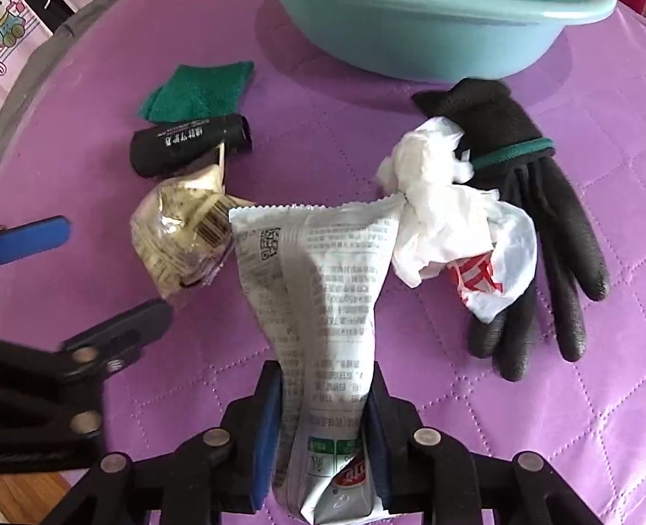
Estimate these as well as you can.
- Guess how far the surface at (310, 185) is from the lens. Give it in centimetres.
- About 19.7 centimetres
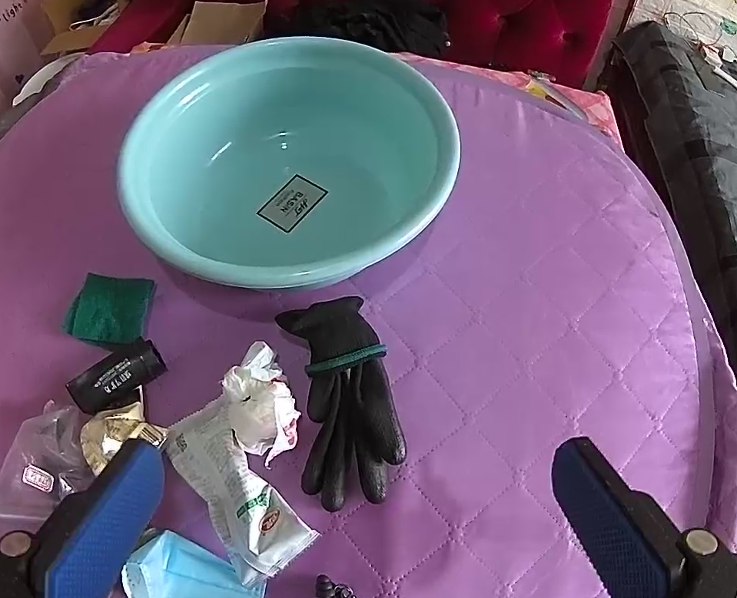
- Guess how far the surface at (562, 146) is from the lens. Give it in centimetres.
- About 47.9 centimetres
